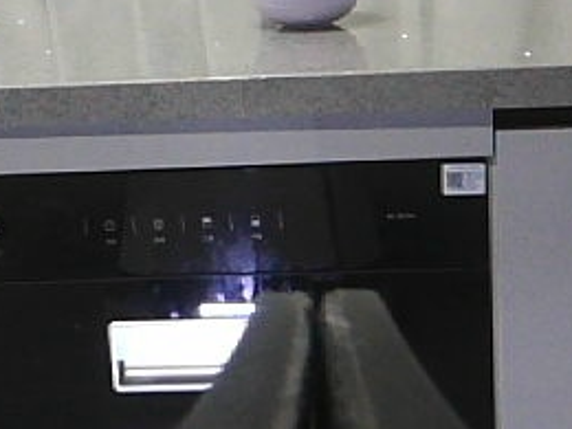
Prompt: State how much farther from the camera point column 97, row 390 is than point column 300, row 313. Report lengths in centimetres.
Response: From the camera, point column 97, row 390 is more distant than point column 300, row 313 by 101.5 cm.

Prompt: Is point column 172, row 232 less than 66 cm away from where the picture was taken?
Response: No

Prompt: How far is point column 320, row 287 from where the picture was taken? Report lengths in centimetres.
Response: Along the camera's viewing axis, point column 320, row 287 is 105.2 cm out.

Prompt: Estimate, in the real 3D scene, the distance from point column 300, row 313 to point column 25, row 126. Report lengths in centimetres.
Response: The direct distance between point column 300, row 313 and point column 25, row 126 works out to 95.0 cm.

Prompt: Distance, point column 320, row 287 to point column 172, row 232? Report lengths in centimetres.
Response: The 3D distance between point column 320, row 287 and point column 172, row 232 comes to 15.2 cm.

